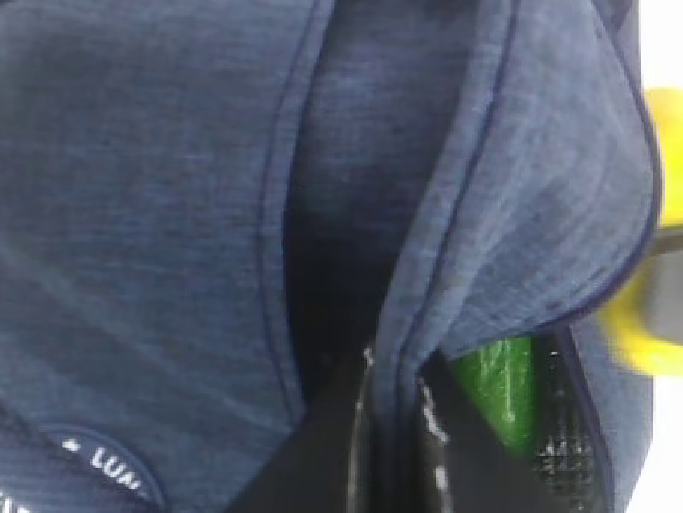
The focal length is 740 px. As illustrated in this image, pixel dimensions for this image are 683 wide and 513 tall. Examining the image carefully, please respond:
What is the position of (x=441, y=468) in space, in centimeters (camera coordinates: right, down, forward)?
(1.1, 2.3, 8.3)

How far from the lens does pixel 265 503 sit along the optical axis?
7.7cm

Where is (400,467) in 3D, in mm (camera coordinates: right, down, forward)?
(8, 27, 99)

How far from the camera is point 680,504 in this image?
375mm

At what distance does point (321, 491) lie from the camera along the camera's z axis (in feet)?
0.258

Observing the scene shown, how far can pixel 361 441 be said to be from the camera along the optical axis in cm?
9.1

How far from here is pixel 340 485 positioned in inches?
3.15

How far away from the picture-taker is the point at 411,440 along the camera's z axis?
0.099 metres

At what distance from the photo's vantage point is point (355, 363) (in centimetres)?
10.9

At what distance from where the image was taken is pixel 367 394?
0.100 m

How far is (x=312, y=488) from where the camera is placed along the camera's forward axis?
79mm
